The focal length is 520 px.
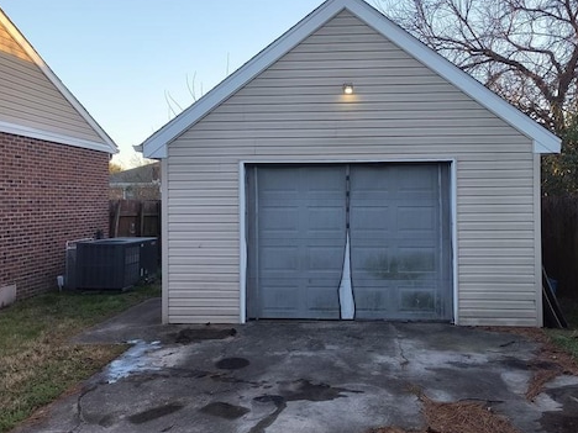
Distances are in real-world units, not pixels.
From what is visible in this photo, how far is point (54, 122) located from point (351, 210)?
7.04 m

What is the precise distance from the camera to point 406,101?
24.7ft

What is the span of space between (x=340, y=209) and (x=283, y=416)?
156 inches

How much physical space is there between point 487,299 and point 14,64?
31.1 ft

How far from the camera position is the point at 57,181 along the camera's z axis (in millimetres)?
11353

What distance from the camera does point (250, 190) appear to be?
26.2 ft

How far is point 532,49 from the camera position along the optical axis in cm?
1441

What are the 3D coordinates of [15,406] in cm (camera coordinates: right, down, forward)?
(-241, 168, 484)

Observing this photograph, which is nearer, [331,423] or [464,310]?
[331,423]

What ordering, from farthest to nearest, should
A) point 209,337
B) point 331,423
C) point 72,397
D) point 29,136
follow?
1. point 29,136
2. point 209,337
3. point 72,397
4. point 331,423

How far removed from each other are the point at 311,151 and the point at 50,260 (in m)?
6.53

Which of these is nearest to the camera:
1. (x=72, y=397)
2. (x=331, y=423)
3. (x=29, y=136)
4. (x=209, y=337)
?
(x=331, y=423)

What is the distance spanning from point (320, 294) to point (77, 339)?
134 inches

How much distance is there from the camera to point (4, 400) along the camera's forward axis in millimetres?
4991

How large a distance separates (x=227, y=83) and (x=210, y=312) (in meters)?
3.47

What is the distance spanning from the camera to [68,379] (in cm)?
558

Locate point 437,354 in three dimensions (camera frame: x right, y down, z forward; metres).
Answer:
(1.77, 1.64, 6.08)

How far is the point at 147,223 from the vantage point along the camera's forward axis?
14.3m

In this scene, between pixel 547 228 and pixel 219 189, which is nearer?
pixel 219 189

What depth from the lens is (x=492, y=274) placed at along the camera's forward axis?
739 centimetres

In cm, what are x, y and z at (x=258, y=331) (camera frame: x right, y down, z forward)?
(-41, 162, 742)

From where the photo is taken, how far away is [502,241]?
7365mm
